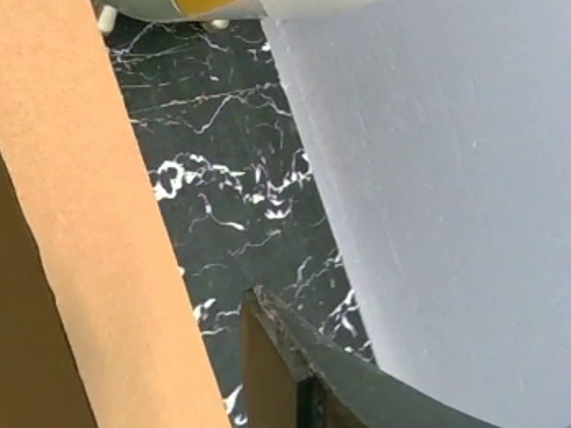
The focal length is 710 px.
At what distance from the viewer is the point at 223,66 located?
1.859 ft

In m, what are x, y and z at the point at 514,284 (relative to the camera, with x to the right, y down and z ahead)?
(0.175, 0.056, 0.601)

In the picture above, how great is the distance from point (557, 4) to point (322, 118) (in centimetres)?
19.7

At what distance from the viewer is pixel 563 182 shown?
0.56 m

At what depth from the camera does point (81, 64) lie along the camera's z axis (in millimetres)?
200

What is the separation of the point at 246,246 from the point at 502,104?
220 millimetres

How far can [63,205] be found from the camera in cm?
18.0

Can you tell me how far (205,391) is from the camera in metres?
0.21

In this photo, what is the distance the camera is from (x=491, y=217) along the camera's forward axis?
23.52 inches

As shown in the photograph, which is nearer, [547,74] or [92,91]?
[92,91]

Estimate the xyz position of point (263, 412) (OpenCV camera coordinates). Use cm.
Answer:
(-0.4, 3.4, 12.2)

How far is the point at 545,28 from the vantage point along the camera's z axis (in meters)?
0.55

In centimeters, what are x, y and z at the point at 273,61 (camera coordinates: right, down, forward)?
(-1.3, -13.2, 62.5)

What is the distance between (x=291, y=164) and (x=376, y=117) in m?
0.08

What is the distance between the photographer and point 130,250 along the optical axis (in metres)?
0.20

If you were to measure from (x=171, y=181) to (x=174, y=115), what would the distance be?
0.05 meters

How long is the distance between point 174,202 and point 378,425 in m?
0.42

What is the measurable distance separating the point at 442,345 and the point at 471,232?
0.10 metres

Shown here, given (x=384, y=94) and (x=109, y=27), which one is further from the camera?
(x=384, y=94)

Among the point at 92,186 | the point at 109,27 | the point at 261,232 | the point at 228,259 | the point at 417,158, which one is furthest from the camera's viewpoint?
the point at 417,158

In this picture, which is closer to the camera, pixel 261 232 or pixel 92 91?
pixel 92 91

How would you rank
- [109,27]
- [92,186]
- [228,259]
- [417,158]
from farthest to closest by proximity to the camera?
[417,158] → [228,259] → [109,27] → [92,186]

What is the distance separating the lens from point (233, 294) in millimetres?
517
